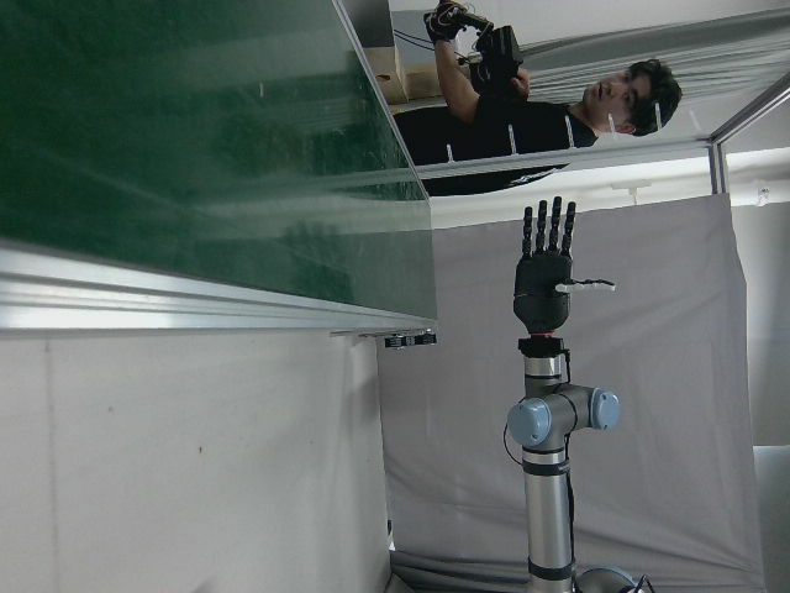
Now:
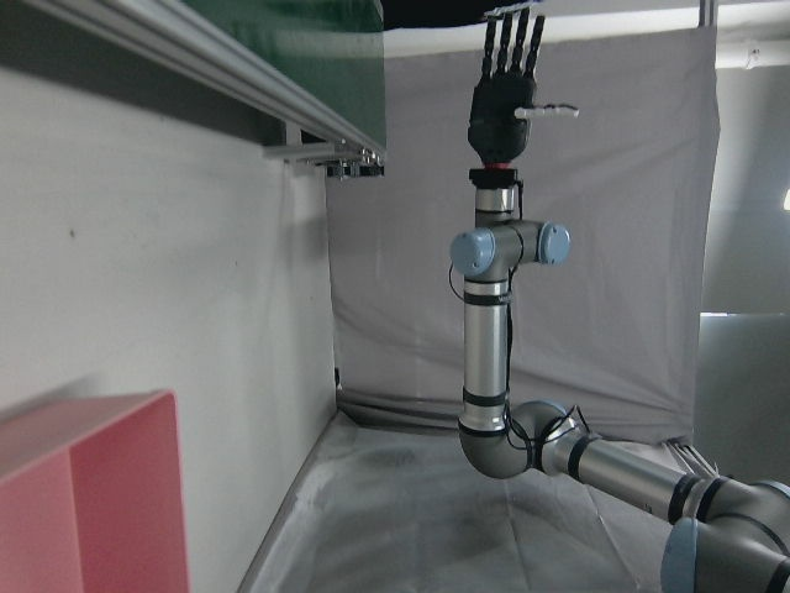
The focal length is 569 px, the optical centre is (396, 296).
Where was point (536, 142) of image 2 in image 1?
[575, 306]
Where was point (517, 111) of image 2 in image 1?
[558, 286]
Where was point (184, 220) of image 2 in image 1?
[274, 413]
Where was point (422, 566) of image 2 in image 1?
out of view
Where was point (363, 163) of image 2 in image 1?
[417, 334]
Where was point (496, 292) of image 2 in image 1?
[555, 460]
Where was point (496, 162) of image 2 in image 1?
[542, 331]
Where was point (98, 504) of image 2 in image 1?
out of view
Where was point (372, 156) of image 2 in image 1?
[427, 330]
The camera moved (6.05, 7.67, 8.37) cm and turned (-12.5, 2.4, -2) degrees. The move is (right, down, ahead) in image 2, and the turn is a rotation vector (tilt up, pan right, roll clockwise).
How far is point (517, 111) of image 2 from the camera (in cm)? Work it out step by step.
Same point in image 1: (558, 286)
Lens distortion: small
With the camera's turn undone = (558, 286) rotated by (12.5, -2.4, 2) degrees = (539, 166)
Shift in y = 166 − 111 = 55 px
Pixels from centre = 166 − 296 = -130 px
Depth = (focal length × move down − pixels from centre × move ahead) ÷ shift = (569 × 7.67 − (-130) × 8.37) ÷ 55 = (4364.23 − (-1088.1)) ÷ 55 = 5452.33 ÷ 55 = 99.1 cm
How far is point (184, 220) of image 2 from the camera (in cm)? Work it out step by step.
Same point in image 1: (274, 413)
Lens distortion: small
With the camera's turn undone = (274, 413) rotated by (12.5, -2.4, 2) degrees = (250, 283)
Shift in x = 250 − 184 = 66 px
Pixels from centre = 250 − 396 = -146 px
Depth = (focal length × move right − pixels from centre × move ahead) ÷ shift = (569 × 6.05 − (-146) × 8.37) ÷ 66 = (3442.45 − (-1222.02)) ÷ 66 = 4664.47 ÷ 66 = 70.7 cm
